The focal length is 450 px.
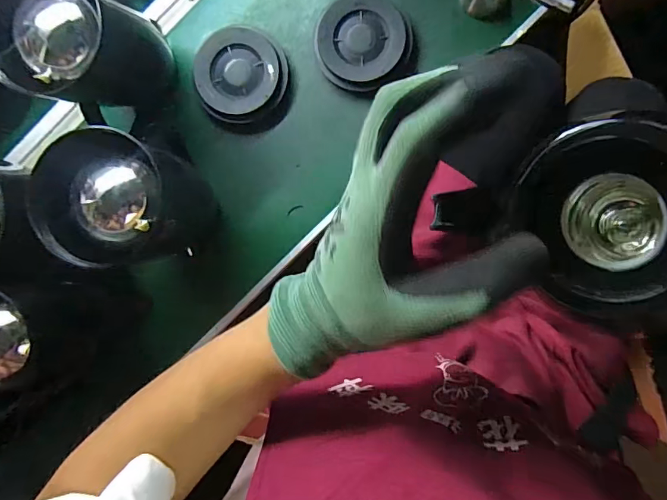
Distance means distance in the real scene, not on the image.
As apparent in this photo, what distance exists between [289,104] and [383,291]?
442 millimetres

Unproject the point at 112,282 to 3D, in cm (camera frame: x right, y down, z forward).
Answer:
(-28.2, 3.9, 61.9)

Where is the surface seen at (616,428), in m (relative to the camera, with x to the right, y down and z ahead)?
(0.282, 0.176, 0.437)

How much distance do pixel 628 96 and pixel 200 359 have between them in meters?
0.504

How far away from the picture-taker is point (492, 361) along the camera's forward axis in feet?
1.336

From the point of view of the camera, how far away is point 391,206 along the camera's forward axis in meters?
0.190

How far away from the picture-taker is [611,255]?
0.185m

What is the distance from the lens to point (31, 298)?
54.7 cm

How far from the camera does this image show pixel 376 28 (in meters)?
0.538

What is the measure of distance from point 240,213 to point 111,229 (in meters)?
0.168

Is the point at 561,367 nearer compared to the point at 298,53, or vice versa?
the point at 561,367

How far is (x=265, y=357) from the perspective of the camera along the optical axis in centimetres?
26.0

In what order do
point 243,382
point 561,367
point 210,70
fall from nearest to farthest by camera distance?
point 243,382
point 561,367
point 210,70

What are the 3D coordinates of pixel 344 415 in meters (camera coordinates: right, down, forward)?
(0.009, 0.105, 0.298)

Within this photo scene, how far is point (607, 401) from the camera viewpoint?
0.445 meters

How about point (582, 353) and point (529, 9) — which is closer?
point (582, 353)

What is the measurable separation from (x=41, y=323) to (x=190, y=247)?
0.599 feet

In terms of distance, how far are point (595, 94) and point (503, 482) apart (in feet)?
1.463

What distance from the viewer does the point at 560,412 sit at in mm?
416

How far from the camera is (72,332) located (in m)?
0.588

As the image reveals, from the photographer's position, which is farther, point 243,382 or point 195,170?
point 195,170

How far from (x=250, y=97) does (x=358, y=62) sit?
0.473 ft

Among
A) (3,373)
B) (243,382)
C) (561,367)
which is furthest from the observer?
(3,373)
